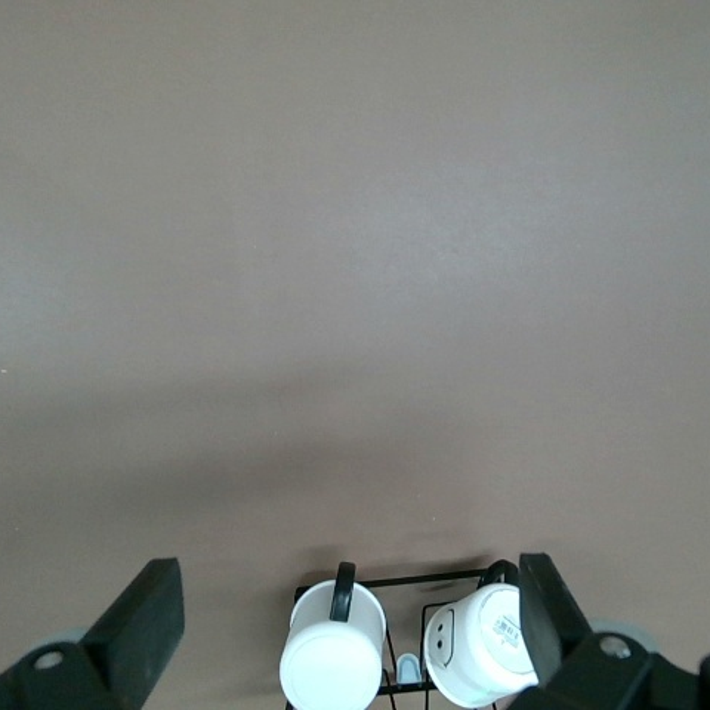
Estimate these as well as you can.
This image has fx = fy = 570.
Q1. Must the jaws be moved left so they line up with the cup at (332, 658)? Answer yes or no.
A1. Yes.

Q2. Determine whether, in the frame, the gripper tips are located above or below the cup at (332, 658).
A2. Above.

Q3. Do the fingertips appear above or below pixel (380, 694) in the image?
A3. Above.

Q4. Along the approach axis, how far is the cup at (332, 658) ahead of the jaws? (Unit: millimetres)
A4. 291 millimetres.

